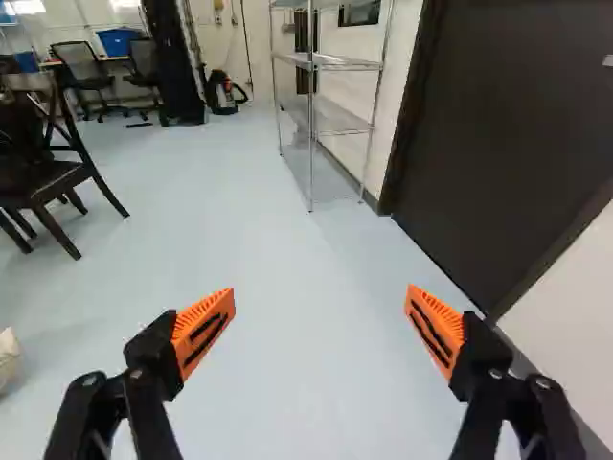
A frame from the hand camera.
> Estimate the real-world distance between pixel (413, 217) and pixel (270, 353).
Pixel (270, 353) lies at a distance from pixel (413, 217) of about 103.1 cm.
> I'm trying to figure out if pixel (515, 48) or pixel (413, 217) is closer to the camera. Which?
Between pixel (413, 217) and pixel (515, 48), the nearer to the camera turns out to be pixel (515, 48).
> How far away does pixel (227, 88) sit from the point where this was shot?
The camera sees pixel (227, 88) at a depth of 327.7 cm.
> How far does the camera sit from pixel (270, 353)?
The z-distance from the camera to pixel (270, 353) is 86.6 cm.
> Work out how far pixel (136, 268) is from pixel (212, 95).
A straight line from pixel (136, 268) to pixel (212, 95) would be 323.3 cm long.
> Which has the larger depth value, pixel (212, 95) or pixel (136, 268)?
Checking pixel (212, 95) against pixel (136, 268), the farther from the camera turns out to be pixel (212, 95).
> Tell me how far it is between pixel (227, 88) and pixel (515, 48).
The distance separating pixel (227, 88) and pixel (515, 48) is roughly 360.3 cm.
